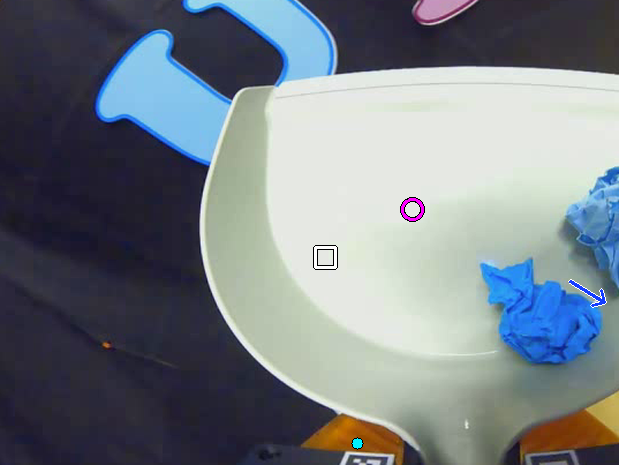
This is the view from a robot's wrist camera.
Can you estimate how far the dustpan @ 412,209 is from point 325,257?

3.8 cm

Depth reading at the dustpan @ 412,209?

12.9 cm

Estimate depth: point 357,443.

8.7 cm

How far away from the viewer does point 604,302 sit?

9.4 cm

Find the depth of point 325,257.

13.8 cm

